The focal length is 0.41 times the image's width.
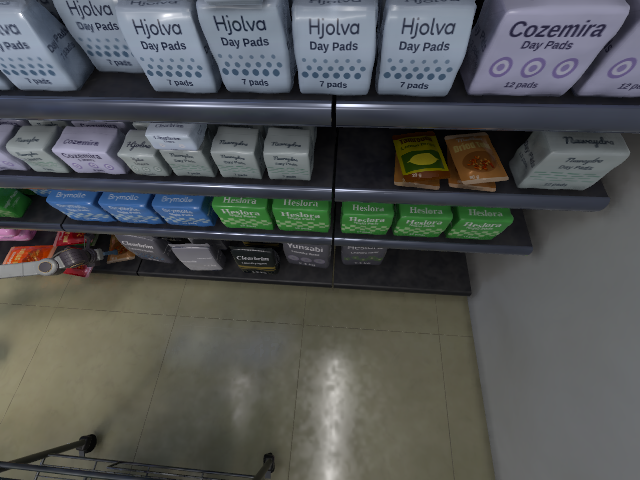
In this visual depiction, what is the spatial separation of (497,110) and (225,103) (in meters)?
0.425

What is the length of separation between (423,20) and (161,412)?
147.6 cm

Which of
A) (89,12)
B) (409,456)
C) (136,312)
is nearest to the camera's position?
(89,12)

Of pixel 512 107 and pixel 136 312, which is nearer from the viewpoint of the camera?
pixel 512 107

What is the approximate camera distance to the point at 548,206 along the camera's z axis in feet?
2.048

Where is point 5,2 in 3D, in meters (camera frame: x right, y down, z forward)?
(-0.440, -0.332, 0.391)

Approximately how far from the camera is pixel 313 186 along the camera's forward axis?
2.130ft

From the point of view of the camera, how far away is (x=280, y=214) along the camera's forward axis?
0.801 metres

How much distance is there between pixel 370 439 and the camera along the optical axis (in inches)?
42.14

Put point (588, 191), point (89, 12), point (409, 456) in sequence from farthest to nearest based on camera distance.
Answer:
point (409, 456)
point (588, 191)
point (89, 12)

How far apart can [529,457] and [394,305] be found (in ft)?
2.092

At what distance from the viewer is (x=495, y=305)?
3.474 feet

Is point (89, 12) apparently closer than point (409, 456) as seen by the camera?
Yes

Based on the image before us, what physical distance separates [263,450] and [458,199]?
112.9 centimetres

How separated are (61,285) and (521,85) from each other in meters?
1.924

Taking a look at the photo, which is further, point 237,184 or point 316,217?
point 316,217

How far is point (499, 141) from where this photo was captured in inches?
27.06

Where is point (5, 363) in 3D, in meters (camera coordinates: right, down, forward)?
(-1.401, 0.550, 1.245)

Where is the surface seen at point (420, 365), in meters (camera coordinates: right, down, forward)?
(0.422, 0.527, 1.175)

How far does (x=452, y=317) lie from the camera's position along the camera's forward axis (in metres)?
1.255

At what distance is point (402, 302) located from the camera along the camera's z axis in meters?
1.293

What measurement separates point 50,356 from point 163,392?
569 mm

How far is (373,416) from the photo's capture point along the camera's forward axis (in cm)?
110.3
